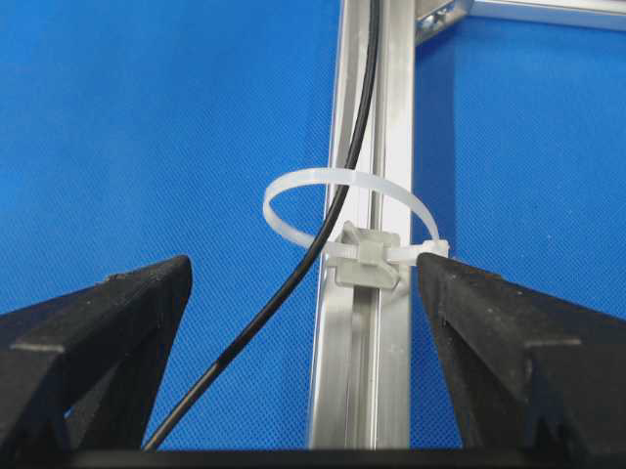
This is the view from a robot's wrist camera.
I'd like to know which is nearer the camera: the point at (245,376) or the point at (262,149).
The point at (245,376)
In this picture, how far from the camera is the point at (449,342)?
13.2 cm
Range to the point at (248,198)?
24.7 cm
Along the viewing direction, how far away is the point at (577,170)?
25.8 cm
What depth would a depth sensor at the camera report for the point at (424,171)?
25.4 cm
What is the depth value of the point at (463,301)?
12.0 cm
